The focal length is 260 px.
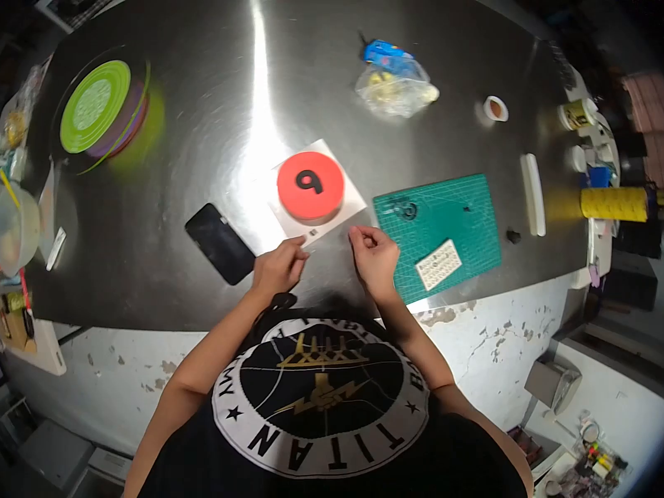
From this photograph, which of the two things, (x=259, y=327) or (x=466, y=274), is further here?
(x=466, y=274)

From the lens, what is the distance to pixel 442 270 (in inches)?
19.64

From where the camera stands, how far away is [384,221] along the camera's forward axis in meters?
0.474

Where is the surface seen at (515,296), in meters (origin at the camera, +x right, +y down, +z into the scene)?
(1.398, 0.346, 1.537)

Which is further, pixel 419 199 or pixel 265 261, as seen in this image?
pixel 419 199

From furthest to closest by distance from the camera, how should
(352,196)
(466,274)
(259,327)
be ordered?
(466,274)
(352,196)
(259,327)

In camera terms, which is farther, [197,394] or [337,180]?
[337,180]

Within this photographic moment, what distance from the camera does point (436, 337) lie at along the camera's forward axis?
4.779 feet

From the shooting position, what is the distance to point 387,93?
1.420ft

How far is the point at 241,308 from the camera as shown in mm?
377

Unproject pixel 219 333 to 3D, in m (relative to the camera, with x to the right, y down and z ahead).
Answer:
(-0.172, 0.130, 0.348)

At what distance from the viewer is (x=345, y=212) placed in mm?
462

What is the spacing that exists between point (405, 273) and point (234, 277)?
32.4cm

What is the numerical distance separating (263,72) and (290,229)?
1814mm

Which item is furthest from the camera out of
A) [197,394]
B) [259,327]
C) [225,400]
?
[259,327]

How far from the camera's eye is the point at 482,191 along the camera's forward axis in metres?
0.506

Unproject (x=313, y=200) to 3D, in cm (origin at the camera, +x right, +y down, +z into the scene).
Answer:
(-2.9, -7.7, 39.7)

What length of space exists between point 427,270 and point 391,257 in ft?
0.463

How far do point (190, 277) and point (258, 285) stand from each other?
13.5 cm

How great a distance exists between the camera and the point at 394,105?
43.4 cm

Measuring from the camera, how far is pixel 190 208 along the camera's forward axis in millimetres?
414

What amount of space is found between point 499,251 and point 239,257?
58.2 centimetres

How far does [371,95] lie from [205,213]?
1.294 ft
